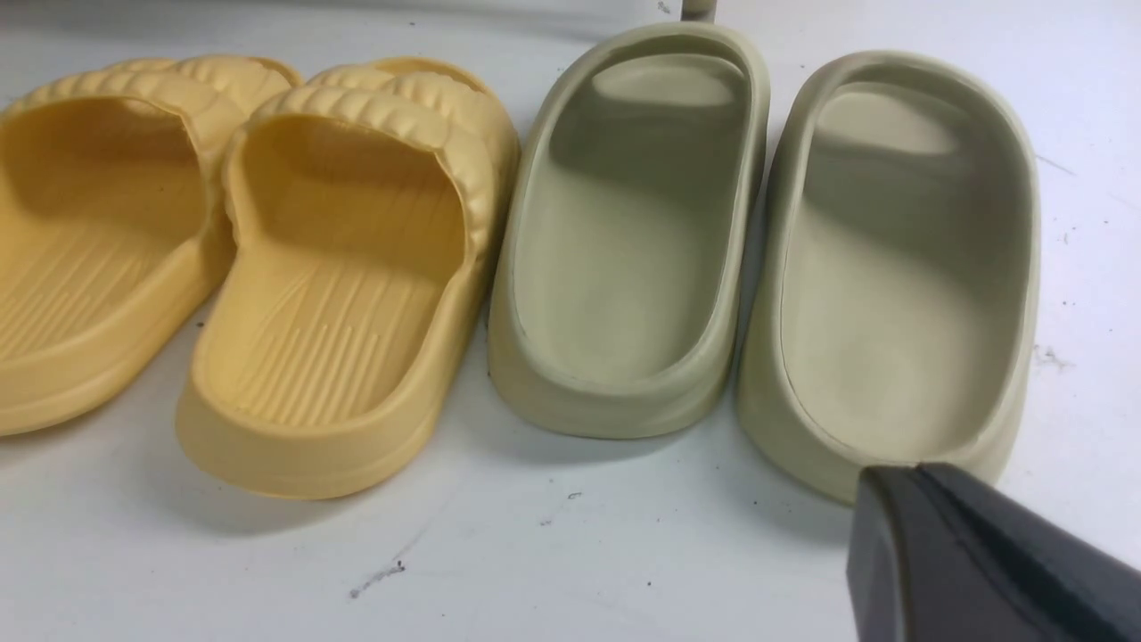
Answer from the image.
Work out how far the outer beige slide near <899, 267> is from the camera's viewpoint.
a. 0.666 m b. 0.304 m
b
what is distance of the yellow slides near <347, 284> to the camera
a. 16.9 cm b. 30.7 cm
b
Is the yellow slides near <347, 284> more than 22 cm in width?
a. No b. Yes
a
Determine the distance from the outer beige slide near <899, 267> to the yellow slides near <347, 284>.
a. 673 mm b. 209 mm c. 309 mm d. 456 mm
b
